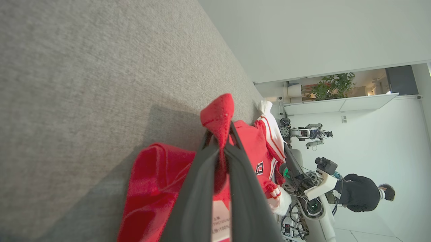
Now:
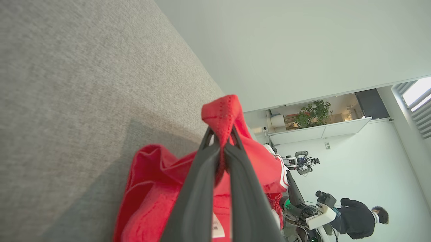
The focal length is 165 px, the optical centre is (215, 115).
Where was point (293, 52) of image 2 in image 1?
[325, 16]
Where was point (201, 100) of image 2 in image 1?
[216, 79]
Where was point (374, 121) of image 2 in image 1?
[400, 97]
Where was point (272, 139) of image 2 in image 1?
[286, 109]
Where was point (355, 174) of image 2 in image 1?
[368, 150]
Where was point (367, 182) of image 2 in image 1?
[379, 159]
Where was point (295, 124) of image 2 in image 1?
[313, 95]
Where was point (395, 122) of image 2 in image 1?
[423, 100]
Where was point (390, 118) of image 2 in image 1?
[418, 95]
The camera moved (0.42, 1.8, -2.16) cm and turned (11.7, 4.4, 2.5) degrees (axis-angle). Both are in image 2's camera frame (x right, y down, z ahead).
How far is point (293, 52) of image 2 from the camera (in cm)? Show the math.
Same point in image 1: (325, 16)
Lens distortion: small
Corrected for the turn = (325, 16) rotated by (-11.7, -4.4, -2.5) degrees = (296, 57)
Parallax in y = 57 - 52 = 5 px, too small to triangulate
Estimated depth ≈ 56.0 cm
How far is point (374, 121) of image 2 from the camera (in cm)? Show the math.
Same point in image 1: (400, 97)
Lens distortion: too large to triangulate
Estimated depth ≈ 249.9 cm
